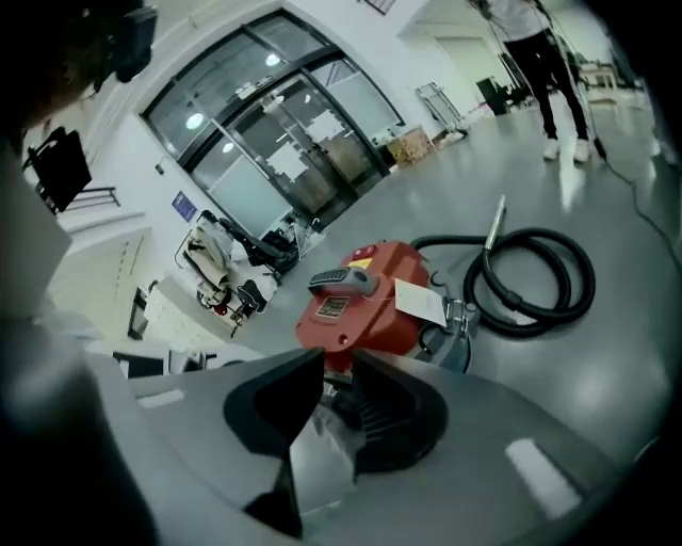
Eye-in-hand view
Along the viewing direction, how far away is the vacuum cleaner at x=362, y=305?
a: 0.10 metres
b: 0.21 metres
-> b
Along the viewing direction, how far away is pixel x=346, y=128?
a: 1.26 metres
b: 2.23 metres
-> b
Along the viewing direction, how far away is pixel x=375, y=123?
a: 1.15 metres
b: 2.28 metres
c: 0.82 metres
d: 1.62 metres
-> b
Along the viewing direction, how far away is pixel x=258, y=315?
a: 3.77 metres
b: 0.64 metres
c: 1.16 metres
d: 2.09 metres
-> d
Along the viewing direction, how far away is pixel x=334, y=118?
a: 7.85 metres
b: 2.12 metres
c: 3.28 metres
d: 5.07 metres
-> b
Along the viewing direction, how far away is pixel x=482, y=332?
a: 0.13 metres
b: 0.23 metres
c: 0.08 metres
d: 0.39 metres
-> d
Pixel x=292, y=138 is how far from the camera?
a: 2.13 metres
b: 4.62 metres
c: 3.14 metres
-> a
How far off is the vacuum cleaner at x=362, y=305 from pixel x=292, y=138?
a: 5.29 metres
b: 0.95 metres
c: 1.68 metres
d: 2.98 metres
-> d
